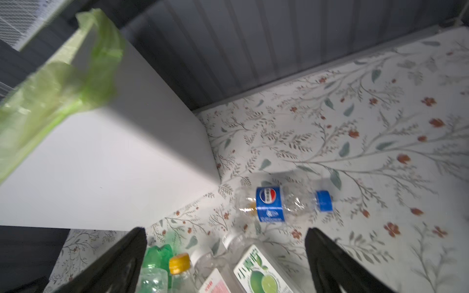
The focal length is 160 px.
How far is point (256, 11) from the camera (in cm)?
33.7
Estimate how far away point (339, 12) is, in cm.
33.2
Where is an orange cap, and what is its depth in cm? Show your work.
Pixel: (179, 261)
Edge pixels: (169, 267), (189, 260)
Apparent size = sqrt((189 - 169)^2 + (267 - 260)^2) = 21 px
Actual size: about 3.0 cm
Depth = focal length * actual size / apparent size = 160 * 3.0 / 21 = 22.9 cm
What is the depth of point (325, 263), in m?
0.078
